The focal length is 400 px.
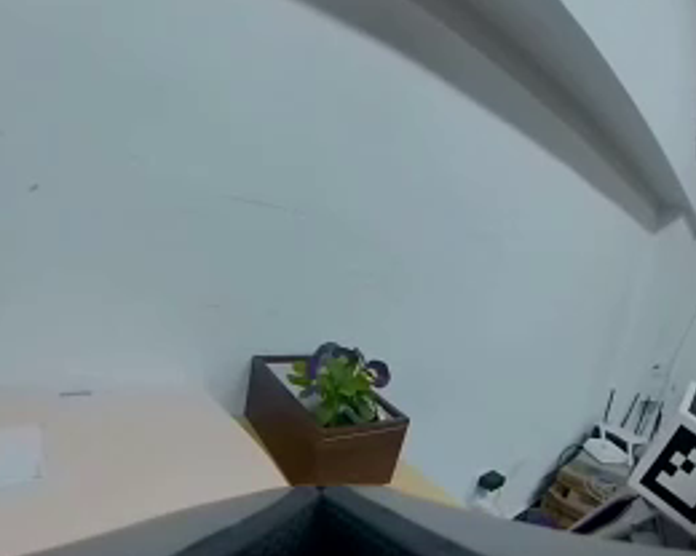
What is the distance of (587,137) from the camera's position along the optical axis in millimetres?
1032

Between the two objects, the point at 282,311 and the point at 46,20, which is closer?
the point at 46,20

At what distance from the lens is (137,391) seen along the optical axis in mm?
442

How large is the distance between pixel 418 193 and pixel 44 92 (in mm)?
555

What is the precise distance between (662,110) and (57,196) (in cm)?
143.1

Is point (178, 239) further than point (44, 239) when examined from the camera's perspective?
Yes

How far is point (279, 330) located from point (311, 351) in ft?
0.234

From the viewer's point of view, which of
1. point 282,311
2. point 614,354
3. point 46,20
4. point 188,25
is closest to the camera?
point 46,20

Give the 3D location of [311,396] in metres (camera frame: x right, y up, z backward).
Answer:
(-0.041, -0.137, -0.450)

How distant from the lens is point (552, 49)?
0.717 m

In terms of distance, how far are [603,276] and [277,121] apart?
1.300 m

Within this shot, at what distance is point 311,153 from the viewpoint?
54.1cm

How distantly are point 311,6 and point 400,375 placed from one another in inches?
24.86

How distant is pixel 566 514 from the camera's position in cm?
136.4

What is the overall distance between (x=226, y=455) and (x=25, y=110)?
1.344 feet

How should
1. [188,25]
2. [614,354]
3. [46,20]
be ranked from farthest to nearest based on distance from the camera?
1. [614,354]
2. [188,25]
3. [46,20]

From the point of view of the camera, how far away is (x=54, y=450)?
29.6cm

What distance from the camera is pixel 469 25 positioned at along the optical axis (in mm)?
673

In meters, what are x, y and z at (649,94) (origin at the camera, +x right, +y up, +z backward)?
(0.787, 0.480, -0.885)

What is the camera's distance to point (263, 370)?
525 millimetres

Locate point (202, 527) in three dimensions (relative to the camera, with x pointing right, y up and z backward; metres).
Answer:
(-0.032, -0.056, -0.078)

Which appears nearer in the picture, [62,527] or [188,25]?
[62,527]

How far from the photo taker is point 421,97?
2.094 feet
